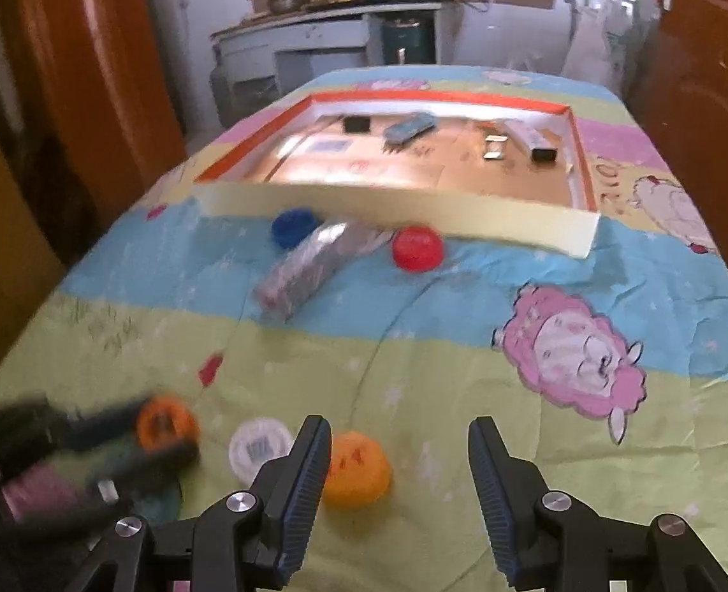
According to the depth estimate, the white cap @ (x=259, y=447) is 14.6 centimeters from the camera.
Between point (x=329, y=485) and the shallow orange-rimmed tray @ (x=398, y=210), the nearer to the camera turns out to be point (x=329, y=485).
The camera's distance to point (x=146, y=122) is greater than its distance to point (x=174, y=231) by 6.0 centimeters.
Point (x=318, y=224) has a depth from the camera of 26.2 centimeters.
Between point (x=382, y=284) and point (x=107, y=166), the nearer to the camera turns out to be point (x=382, y=284).
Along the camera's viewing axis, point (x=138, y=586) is 4.8 centimeters out.
